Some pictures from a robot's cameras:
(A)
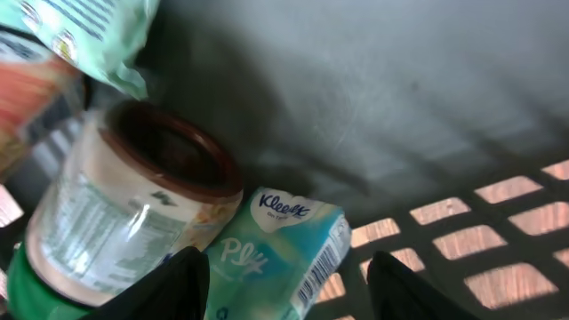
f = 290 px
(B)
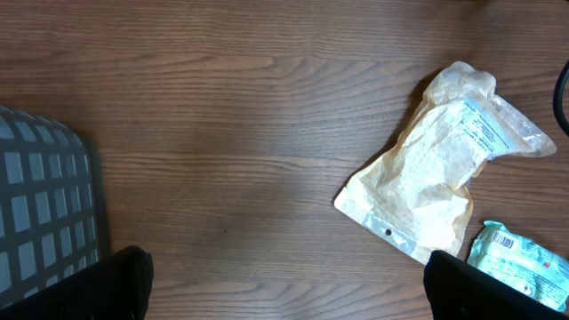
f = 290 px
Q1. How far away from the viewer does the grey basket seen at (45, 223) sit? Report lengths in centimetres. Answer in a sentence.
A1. Its depth is about 23.8 cm.

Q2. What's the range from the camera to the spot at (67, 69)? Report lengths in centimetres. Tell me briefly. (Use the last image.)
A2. Approximately 35.4 cm.

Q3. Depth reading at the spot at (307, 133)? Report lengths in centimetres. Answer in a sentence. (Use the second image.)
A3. The depth is 36.3 cm.

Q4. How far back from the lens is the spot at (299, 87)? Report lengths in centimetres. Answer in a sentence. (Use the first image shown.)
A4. It's about 15.0 cm away.

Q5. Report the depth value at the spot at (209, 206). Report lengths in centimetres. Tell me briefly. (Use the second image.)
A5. 36.2 cm, roughly.

